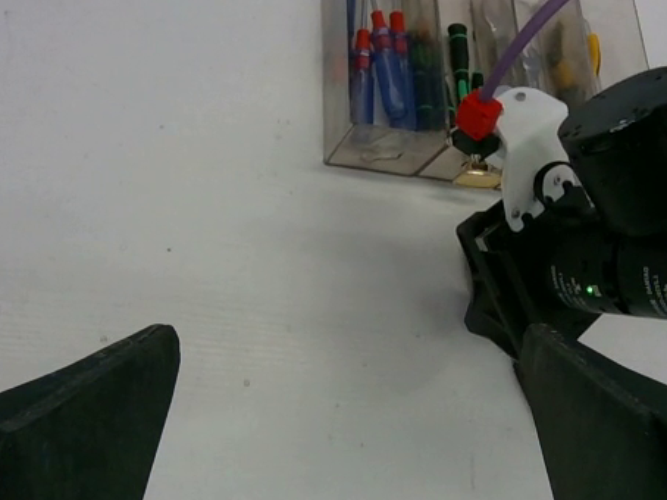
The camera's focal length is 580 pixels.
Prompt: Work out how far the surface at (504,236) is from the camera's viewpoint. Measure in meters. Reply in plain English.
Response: The distance between the lens and the surface at (504,236) is 0.315m.

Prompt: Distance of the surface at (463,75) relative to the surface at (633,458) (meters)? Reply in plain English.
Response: The surface at (633,458) and the surface at (463,75) are 0.465m apart.

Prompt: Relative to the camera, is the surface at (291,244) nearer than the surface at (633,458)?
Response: no

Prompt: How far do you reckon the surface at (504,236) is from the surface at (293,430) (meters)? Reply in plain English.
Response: The vector from the surface at (504,236) to the surface at (293,430) has a length of 0.187m.

